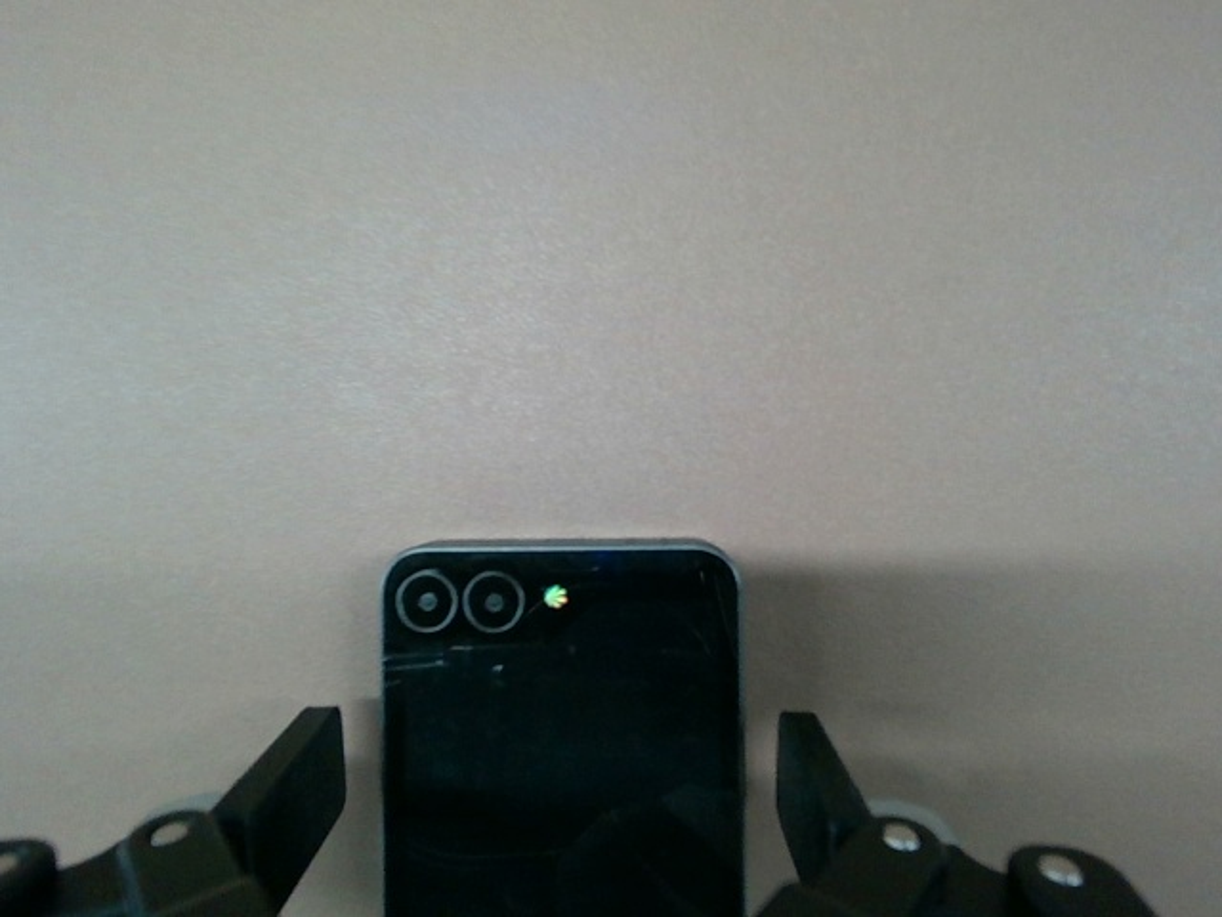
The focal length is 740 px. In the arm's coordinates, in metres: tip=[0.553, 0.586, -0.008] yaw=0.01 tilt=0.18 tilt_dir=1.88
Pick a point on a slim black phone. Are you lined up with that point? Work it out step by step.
Slim black phone: pixel (562, 707)
Where the gripper would land: (567, 730)
Error right in the image ≈ 0.001 m
Error up in the image ≈ 0.010 m
Image right, in the arm's axes = (cos(yaw), sin(yaw)) = (cos(0.01), sin(0.01)) = (1.000, 0.010)
Image up, in the arm's axes = (-sin(yaw), cos(yaw)) = (-0.010, 1.000)
Move = error right × image right + error up × image up = 0.001 × (1.000, 0.010) + 0.010 × (-0.010, 1.000) = (0.001, 0.010) m
Goal = tip + move = (0.553, 0.586) + (0.001, 0.010) = (0.554, 0.596) m
Length of the move = √(0.001² + 0.010²) = 0.010 m
Lined up (within 0.02 m)? 0.010 < 0.02, so yes
